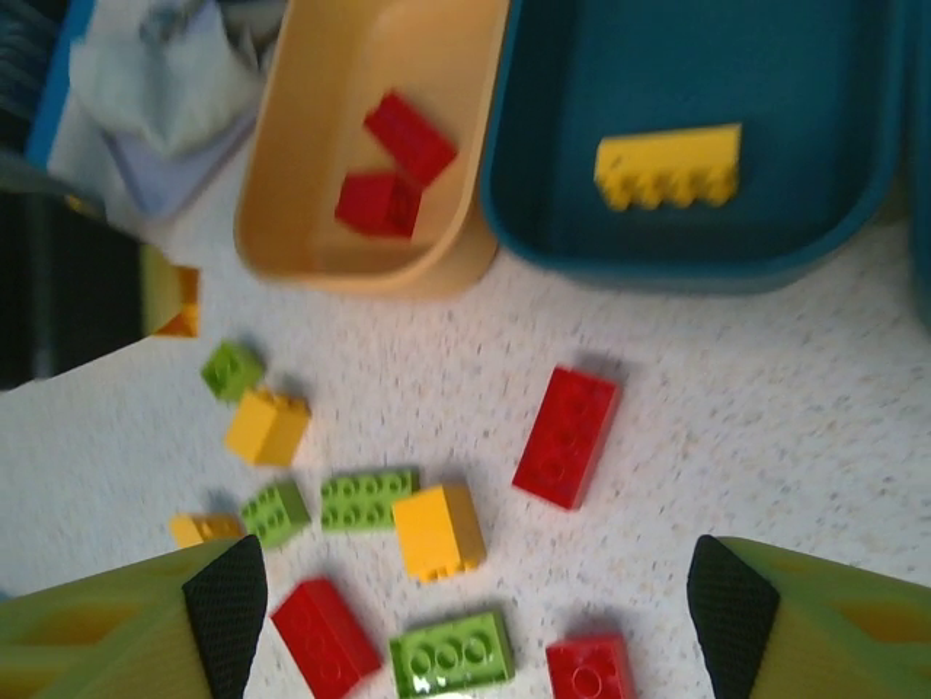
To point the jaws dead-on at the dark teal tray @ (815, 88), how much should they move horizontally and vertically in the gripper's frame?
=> To line the gripper up with the dark teal tray @ (815, 88) in its own frame, it should move 0.167m right and 0.068m up.
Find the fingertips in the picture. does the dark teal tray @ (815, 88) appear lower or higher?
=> In the picture, the dark teal tray @ (815, 88) appears higher than the fingertips.
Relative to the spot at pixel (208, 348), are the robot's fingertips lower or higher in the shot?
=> The robot's fingertips are lower in the shot.
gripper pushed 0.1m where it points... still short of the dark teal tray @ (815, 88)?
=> Yes
